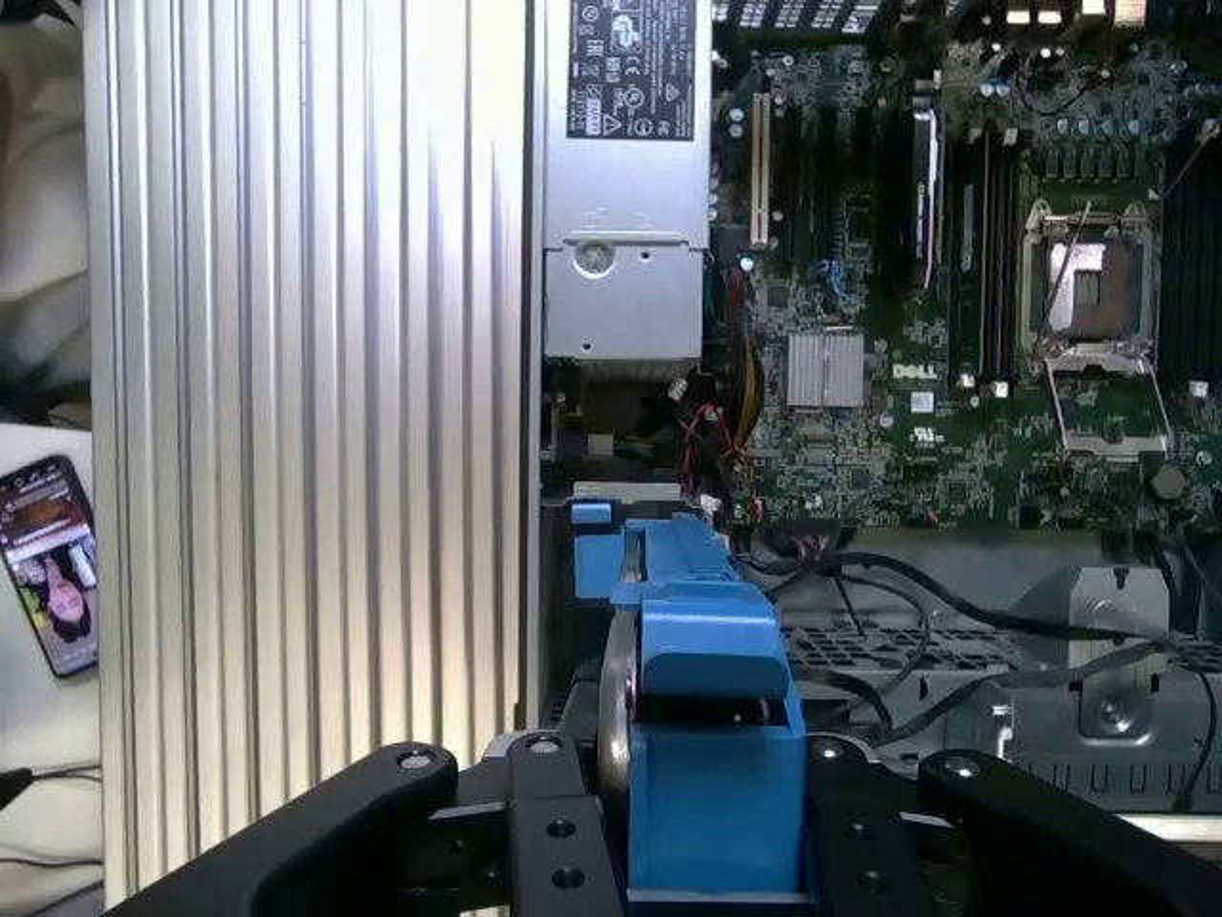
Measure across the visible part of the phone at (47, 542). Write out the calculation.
Physical size ≈ 16.3 cm
Opposite edges: (39, 462), (61, 677)
Size in pixels = √((61 - 39)² + (677 - 462)²) = 216 px
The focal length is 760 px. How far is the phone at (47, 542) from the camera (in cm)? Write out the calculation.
Distance = focal length · physical size / size in pixels = 760 · 16.3 / 216 = 57.4 cm
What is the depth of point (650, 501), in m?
0.32
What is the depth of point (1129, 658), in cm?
33.9
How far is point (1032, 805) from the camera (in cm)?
9.7
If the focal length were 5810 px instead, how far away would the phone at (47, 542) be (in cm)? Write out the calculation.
Distance = focal length · physical size / size in pixels = 5810 · 16.3 / 216 = 438.4 cm
